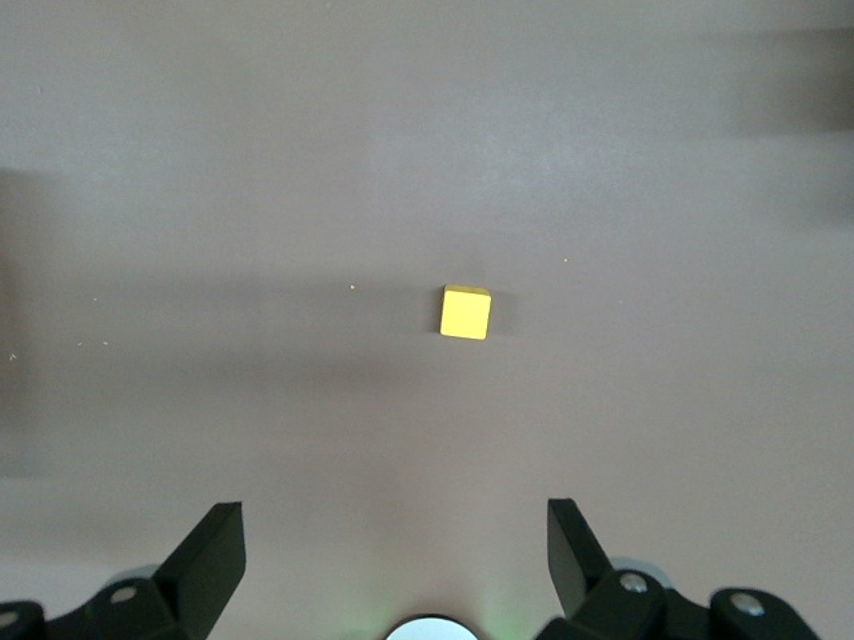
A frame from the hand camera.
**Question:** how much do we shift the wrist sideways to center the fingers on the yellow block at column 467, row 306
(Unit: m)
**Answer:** It comes to 0.055 metres right.

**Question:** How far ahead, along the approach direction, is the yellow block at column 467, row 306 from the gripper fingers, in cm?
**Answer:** 39.8 centimetres more.

